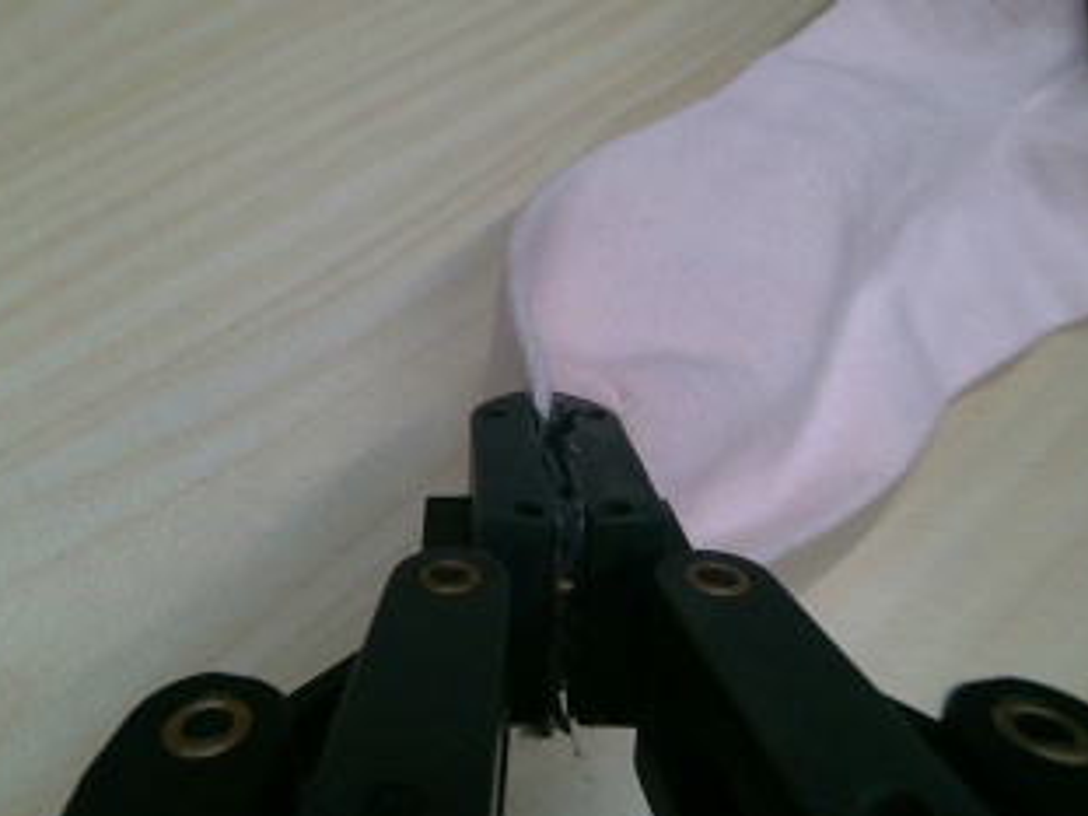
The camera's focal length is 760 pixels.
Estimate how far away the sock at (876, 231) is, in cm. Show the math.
Physical size: about 8.2 cm
Edges: (763, 58), (972, 377)
Size in the image = sqrt((972 - 763)^2 + (377 - 58)^2) = 381 px
Depth = focal length * physical size / size in the image = 760 * 8.2 / 381 = 16.4 cm
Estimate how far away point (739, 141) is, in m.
0.14
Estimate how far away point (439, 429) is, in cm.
14.0
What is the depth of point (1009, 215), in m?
0.17
